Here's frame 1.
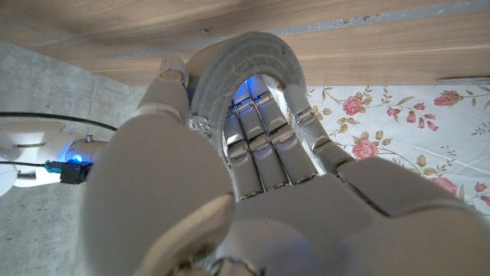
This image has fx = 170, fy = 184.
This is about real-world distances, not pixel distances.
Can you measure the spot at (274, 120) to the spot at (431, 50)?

0.36 metres

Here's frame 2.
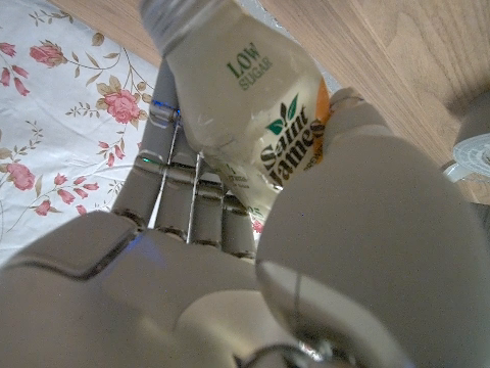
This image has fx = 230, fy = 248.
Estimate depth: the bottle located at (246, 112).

0.09 metres

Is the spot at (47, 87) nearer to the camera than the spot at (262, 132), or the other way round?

The spot at (262, 132)

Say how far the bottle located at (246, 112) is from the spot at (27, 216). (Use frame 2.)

0.44 metres

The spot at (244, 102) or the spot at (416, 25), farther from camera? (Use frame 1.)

The spot at (416, 25)

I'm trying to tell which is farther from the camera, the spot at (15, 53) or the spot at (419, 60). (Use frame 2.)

The spot at (15, 53)

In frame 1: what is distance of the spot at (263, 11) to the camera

0.25 metres

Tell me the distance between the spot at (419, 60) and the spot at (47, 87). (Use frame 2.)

0.49 metres

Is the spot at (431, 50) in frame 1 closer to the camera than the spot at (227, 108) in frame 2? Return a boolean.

False

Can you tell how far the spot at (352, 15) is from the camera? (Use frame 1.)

0.23 metres

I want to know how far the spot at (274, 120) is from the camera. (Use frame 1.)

0.11 metres

